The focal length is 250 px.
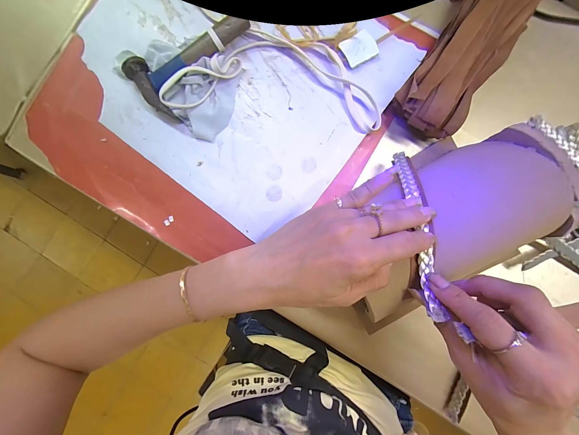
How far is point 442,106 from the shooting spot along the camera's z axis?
26.6cm

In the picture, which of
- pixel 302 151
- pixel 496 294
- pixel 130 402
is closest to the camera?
pixel 496 294

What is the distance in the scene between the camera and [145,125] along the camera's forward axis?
326 millimetres

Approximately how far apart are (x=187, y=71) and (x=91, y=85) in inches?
5.40

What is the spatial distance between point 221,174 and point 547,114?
1.392ft

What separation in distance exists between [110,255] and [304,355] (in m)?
1.07

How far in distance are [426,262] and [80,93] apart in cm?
45.1

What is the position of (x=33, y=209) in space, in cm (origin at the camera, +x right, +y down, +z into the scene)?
(-109.1, -3.4, 106.3)

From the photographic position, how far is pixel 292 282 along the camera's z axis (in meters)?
0.17

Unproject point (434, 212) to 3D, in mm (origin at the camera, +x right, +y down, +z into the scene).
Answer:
(117, -4, 203)

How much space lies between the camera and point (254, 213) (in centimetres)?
31.6

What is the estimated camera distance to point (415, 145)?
32.1cm

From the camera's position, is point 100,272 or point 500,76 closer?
point 500,76

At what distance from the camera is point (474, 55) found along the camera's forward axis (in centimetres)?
26.8

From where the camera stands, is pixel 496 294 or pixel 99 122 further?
pixel 99 122

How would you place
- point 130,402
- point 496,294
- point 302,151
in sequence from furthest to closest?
point 130,402 > point 302,151 > point 496,294

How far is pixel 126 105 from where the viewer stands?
12.86 inches

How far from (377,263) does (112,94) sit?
0.38 metres

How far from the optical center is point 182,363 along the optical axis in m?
1.08

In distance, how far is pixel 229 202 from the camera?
31.8 cm

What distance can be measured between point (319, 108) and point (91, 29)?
0.32 m

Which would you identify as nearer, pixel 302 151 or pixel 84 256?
pixel 302 151

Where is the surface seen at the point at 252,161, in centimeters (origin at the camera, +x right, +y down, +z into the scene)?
(-4.8, -7.2, 32.0)
